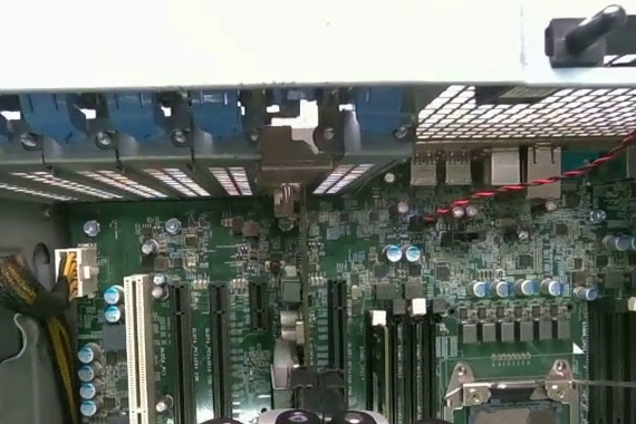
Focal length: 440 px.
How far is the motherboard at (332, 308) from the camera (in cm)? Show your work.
True size ≈ 27.4 cm
Edges: (78, 303), (589, 315)
Apparent size = √((589 - 78)² + (315 - 303)²) = 511 px
Depth = focal length × true size / apparent size = 440 × 27.4 / 511 = 23.6 cm
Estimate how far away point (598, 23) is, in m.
0.077
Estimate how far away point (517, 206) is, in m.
0.235
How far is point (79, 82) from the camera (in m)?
0.078
